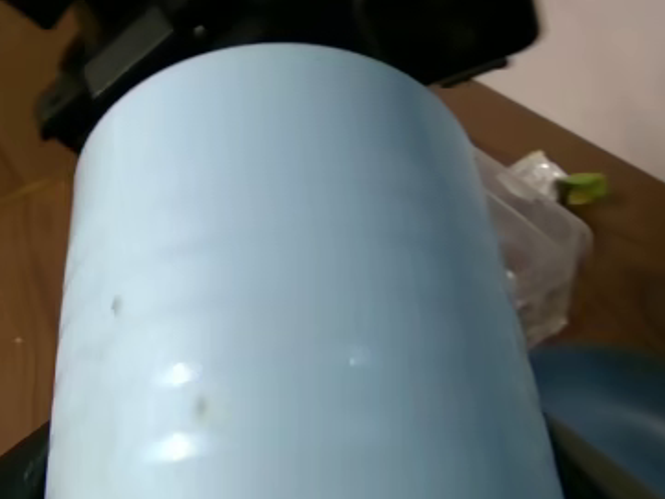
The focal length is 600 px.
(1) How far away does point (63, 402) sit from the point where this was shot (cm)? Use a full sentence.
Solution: The depth of point (63, 402) is 7.6 cm.
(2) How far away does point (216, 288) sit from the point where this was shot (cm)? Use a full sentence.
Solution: The depth of point (216, 288) is 6.9 cm.
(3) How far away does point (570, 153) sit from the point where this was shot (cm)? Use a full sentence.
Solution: The depth of point (570, 153) is 62.9 cm.
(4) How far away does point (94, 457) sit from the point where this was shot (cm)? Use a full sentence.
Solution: The depth of point (94, 457) is 6.6 cm.
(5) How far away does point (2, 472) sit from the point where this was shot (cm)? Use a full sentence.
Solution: The depth of point (2, 472) is 6.8 cm.
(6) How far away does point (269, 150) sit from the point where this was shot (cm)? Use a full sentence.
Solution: The depth of point (269, 150) is 7.7 cm.
